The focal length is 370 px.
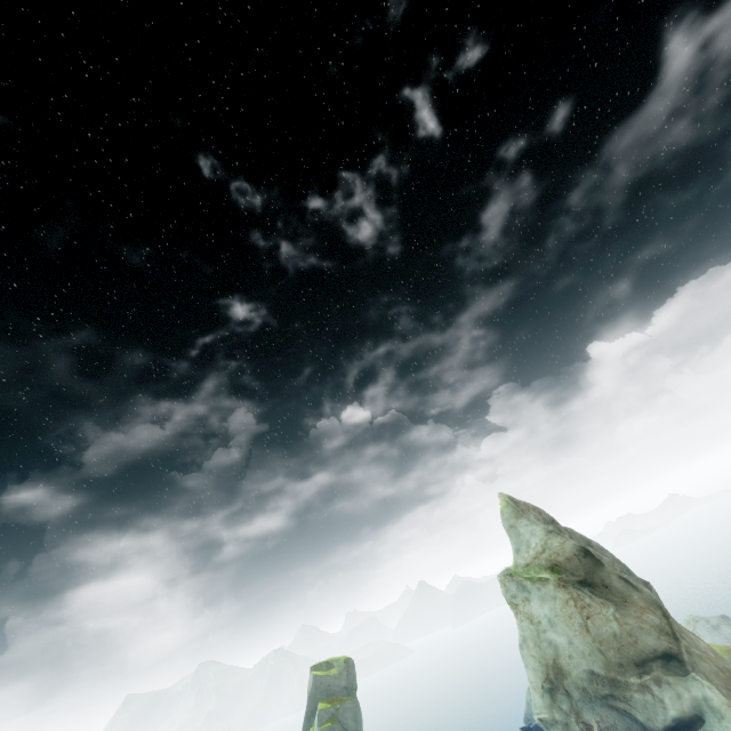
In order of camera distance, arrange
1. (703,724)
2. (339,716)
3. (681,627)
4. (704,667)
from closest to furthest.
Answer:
(703,724)
(704,667)
(681,627)
(339,716)

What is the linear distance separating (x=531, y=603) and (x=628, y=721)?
349 inches

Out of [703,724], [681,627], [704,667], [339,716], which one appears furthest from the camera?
[339,716]

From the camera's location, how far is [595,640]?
95.7ft

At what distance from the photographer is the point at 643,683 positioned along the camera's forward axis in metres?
26.9

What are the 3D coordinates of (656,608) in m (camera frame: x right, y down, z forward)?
(23.75, 19.83, 29.86)

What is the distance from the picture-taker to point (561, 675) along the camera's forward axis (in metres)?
29.6

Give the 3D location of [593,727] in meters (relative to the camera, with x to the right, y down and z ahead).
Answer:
(17.22, 27.32, 27.62)

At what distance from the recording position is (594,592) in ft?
104

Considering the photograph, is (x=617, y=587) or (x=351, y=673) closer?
(x=617, y=587)

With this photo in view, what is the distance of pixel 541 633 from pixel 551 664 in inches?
81.6

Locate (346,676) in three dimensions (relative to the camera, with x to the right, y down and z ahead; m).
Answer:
(-2.72, 44.87, 52.69)

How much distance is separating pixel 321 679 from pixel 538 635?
37.5 meters

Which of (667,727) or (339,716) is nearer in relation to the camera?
(667,727)

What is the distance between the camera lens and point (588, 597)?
102 feet

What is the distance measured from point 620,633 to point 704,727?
234 inches

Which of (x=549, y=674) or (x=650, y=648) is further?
(x=549, y=674)

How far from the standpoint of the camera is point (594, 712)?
27.9 meters

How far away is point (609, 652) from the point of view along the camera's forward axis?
93.4ft

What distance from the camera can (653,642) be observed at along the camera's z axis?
92.1ft

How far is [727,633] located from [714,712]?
50.0m

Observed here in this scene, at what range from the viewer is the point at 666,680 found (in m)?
26.6

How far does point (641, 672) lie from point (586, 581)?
643cm
